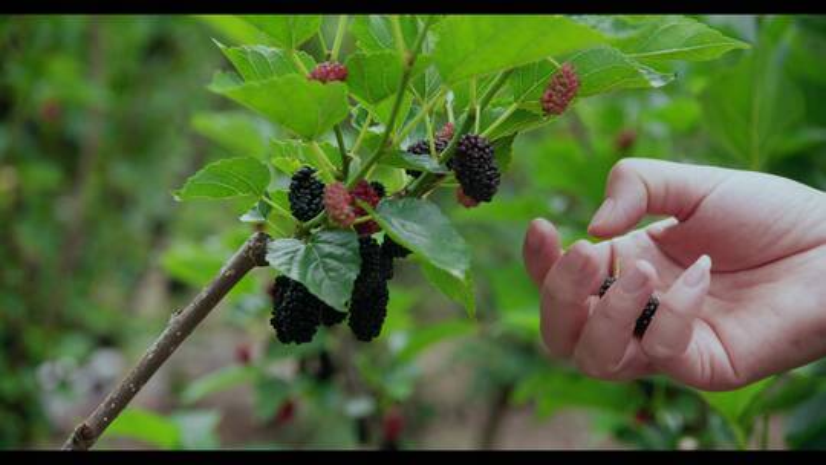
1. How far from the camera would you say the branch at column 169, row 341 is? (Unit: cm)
About 47cm from the camera.
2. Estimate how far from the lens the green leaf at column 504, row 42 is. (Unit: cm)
Roughly 44cm from the viewpoint.
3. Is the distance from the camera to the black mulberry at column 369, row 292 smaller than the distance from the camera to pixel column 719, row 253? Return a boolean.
True
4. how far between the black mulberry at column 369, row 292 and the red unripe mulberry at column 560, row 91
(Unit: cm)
Close to 11cm.
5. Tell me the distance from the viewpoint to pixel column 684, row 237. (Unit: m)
Maybe 0.64m.
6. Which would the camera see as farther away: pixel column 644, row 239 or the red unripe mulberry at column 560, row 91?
Pixel column 644, row 239 lies farther out.
